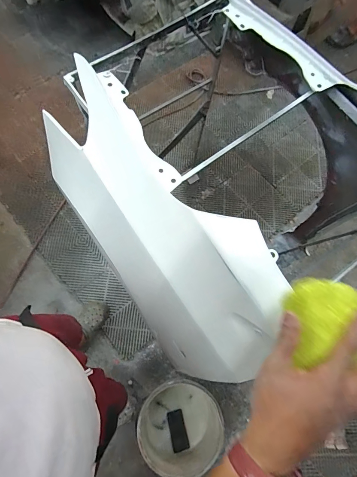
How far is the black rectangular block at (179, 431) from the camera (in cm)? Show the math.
Opposite edges: (172, 410), (182, 451)
Real size ≈ 17.4 cm
Size in the image = √((182 - 172)² + (451 - 410)²) = 42 px
Focal length ≈ 300 px
Distance = focal length × real size / size in the image = 300 × 17.4 / 42 = 124.3 cm
